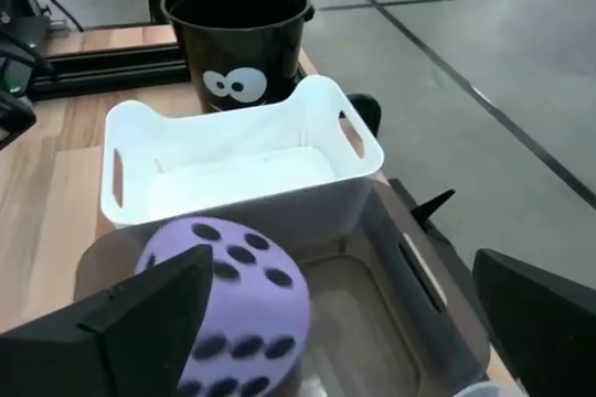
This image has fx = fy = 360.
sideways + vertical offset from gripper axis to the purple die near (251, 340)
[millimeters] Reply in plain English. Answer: The in-plane displacement from the gripper axis to the purple die near (251, 340) amounts to 39 mm left and 62 mm down.
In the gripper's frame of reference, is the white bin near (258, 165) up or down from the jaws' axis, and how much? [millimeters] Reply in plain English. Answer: The up/down move of the end effector in its own frame that lines it up with the white bin near (258, 165) is 38 mm down.
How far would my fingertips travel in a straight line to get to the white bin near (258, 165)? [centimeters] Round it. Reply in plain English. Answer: From the fingertips, the distance to the white bin near (258, 165) comes to 26 cm.
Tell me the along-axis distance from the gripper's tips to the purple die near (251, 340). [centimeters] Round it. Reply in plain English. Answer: The axial distance from the jaws to the purple die near (251, 340) is 4 cm.
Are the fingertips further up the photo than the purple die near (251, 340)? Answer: Yes.
